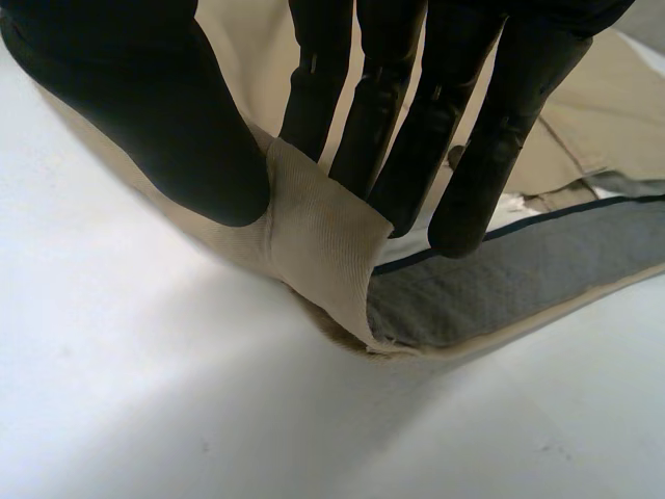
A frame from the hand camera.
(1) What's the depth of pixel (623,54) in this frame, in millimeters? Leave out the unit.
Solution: 478
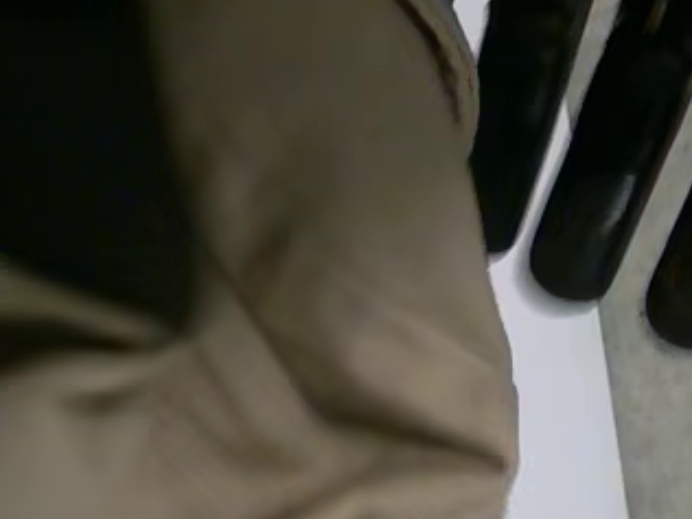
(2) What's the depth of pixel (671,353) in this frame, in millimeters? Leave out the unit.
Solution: 466
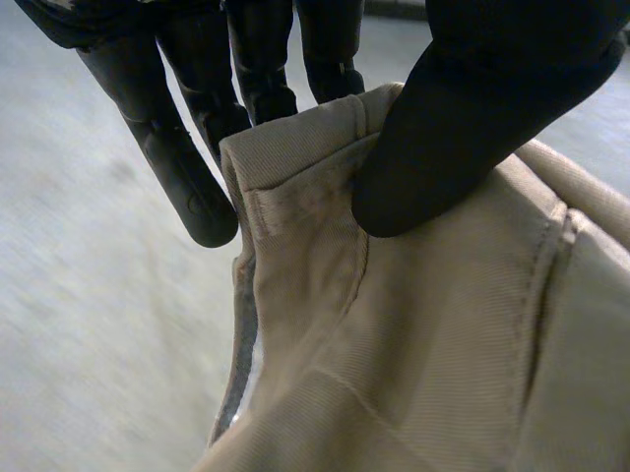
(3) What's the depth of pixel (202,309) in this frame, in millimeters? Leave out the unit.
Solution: 636
